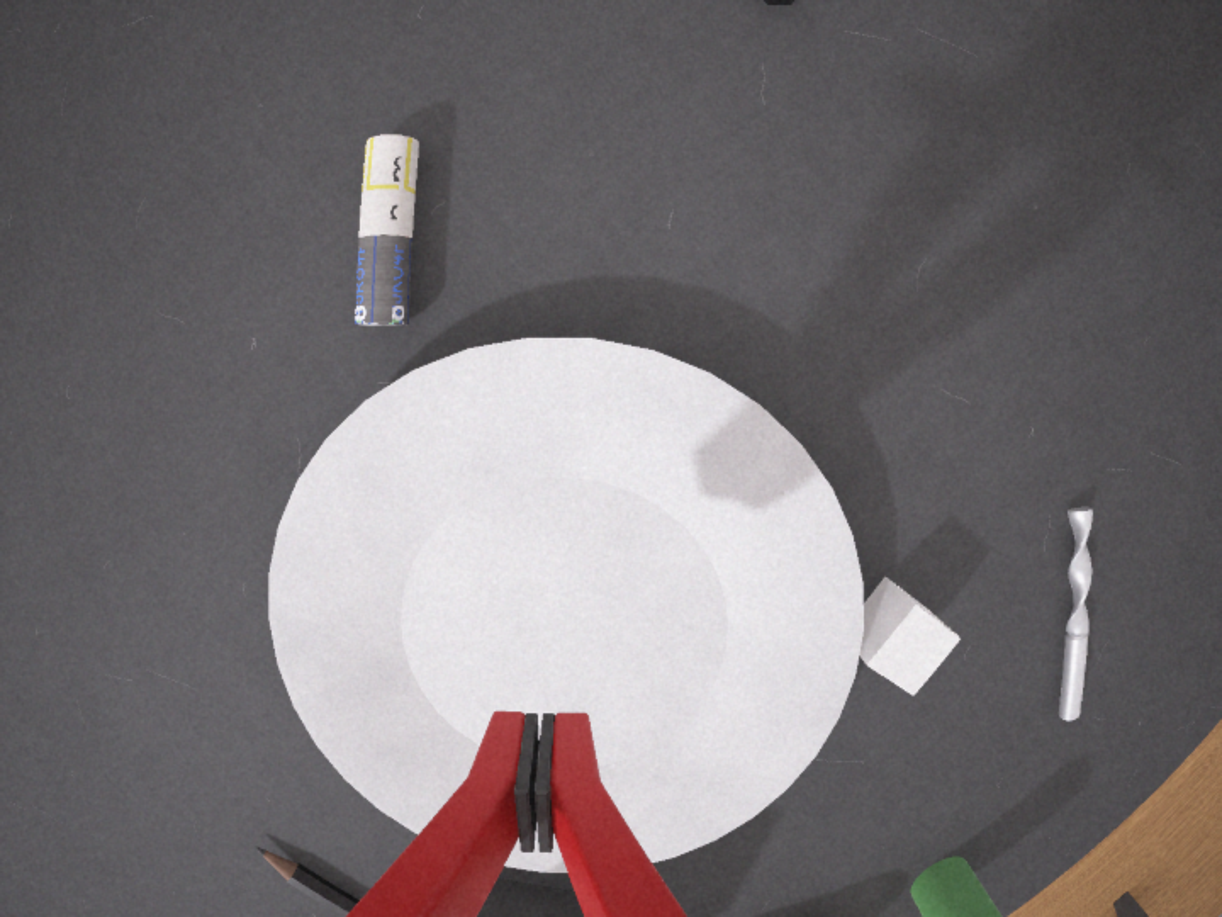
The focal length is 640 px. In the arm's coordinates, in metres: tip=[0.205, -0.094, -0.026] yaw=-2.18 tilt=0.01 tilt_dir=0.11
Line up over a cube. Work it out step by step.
Cube: pixel (903, 637)
Going straight down, the gripper lands at: (556, 624)
Gap right in the image ≈ 0.098 m
Gap up in the image ≈ 0.000 m
Image right, in the arm's axes = (cos(yaw), sin(yaw)) = (cos(-2.18), sin(-2.18)) = (-0.572, -0.820)
Image up, in the arm's axes = (-sin(yaw), cos(yaw)) = (0.820, -0.572)
Move = gap right × image right + gap up × image up = 0.098 × (-0.572, -0.820) + 0.000 × (0.820, -0.572) = (-0.056, -0.080) m
Target = tip + move = (0.205, -0.094) + (-0.056, -0.080) = (0.149, -0.174) m
Length of the move = √((-0.056)² + (-0.080)²) = 0.098 m
Lined up to begin with (within 0.02 m)? 0.098 ≥ 0.02, so no
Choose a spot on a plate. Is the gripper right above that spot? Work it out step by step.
Plate: pixel (569, 585)
Going straight down, the gripper lands at: (556, 624)
Gap right in the image ≈ 0.004 m
Gap up in the image ≈ 0.012 m
Image right, in the arm's axes = (cos(yaw), sin(yaw)) = (cos(-2.18), sin(-2.18)) = (-0.572, -0.820)
Image up, in the arm's axes = (-sin(yaw), cos(yaw)) = (0.820, -0.572)
Move = gap right × image right + gap up × image up = 0.004 × (-0.572, -0.820) + 0.012 × (0.820, -0.572) = (0.008, -0.010) m
Target = tip + move = (0.205, -0.094) + (0.008, -0.010) = (0.213, -0.104) m
Length of the move = √(0.008² + (-0.010)²) = 0.013 m
Lined up (within 0.02 m)? 0.013 < 0.02, so yes
